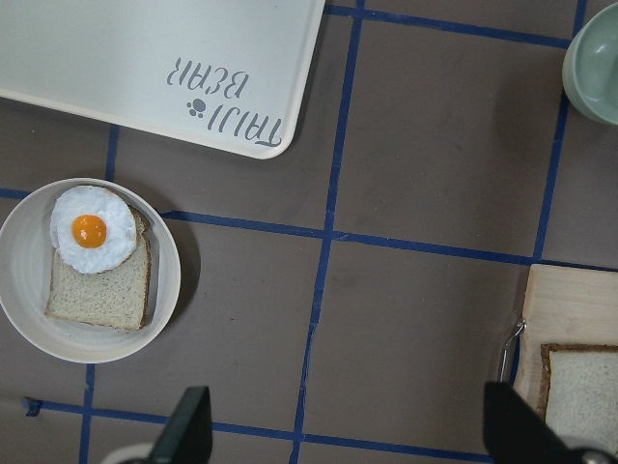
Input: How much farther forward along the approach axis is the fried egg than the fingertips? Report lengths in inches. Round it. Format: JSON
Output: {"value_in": 12}
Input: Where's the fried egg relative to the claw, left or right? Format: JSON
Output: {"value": "left"}
